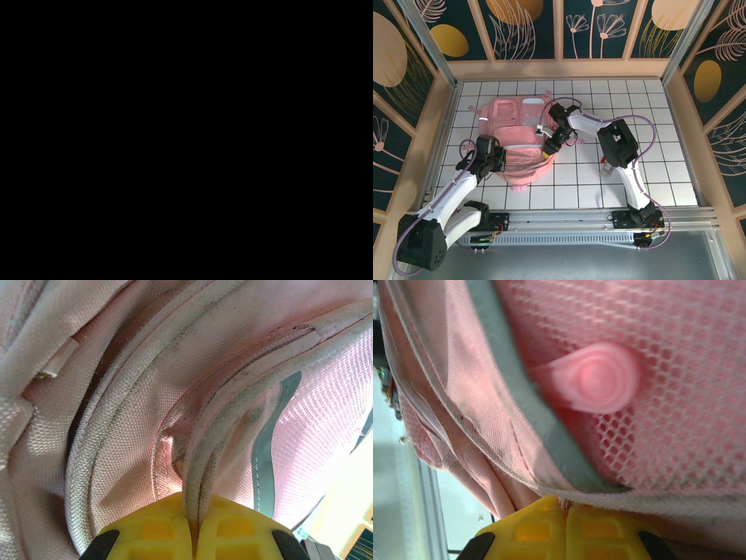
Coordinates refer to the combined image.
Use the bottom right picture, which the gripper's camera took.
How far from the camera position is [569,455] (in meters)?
0.06

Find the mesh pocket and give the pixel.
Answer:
(676, 397)

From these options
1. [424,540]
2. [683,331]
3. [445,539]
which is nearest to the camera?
[683,331]

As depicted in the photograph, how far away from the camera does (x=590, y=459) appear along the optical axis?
0.06 meters

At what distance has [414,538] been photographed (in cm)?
31.2

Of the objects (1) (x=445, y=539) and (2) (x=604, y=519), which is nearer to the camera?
(2) (x=604, y=519)

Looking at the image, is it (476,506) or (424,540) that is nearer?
(476,506)

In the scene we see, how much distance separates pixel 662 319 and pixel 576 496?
5.0 cm

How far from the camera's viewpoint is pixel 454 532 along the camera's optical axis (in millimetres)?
241

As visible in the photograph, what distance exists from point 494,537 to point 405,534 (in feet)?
1.22

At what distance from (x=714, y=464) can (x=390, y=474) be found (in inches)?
18.35

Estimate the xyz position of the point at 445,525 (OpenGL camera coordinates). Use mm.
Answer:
(-128, -116, -256)

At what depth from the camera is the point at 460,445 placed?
119 millimetres

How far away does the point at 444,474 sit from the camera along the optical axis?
254mm

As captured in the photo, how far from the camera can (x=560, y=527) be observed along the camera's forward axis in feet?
0.22

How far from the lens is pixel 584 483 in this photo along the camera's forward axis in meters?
0.06

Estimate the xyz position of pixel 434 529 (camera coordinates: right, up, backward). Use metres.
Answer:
(-0.149, -0.127, -0.271)

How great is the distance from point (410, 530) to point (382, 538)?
0.489ft
